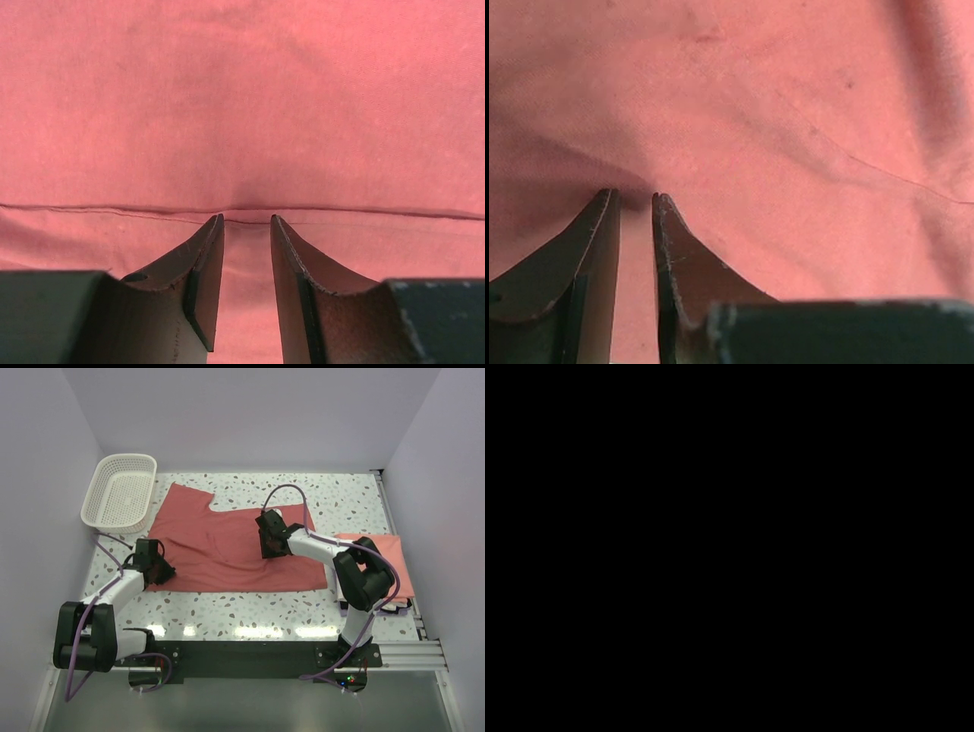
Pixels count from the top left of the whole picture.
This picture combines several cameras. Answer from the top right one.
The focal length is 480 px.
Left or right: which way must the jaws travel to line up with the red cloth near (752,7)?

right

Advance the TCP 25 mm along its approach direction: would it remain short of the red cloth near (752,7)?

yes

